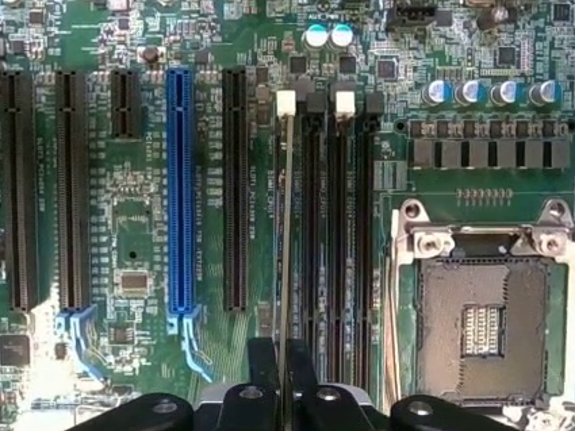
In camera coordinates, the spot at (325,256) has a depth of 8 inches.
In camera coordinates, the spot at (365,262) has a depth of 8 inches.
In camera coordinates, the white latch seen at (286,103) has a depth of 7 inches.
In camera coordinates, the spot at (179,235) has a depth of 8 inches.
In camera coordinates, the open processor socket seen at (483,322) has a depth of 8 inches.
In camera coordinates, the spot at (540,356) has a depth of 9 inches.
